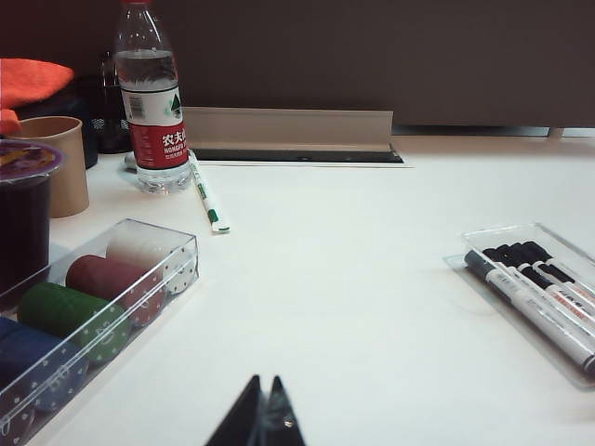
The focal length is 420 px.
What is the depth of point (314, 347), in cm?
30.8
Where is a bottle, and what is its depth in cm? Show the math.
Location: (151, 103)
Opposite edges: (123, 100), (178, 90)
Size in pixels = sqrt((178 - 123)^2 + (100 - 90)^2) = 56 px
Physical size: about 6.2 cm
Distance from the camera = focal length * physical size / size in pixels = 420 * 6.2 / 56 = 46.5 cm
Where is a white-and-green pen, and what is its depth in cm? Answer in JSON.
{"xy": [207, 193], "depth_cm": 51.8}
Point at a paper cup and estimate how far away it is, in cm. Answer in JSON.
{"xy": [71, 178], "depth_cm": 46.1}
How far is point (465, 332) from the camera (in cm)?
32.7
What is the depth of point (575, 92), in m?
0.720
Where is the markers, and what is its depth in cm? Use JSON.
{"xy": [539, 297], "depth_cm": 34.0}
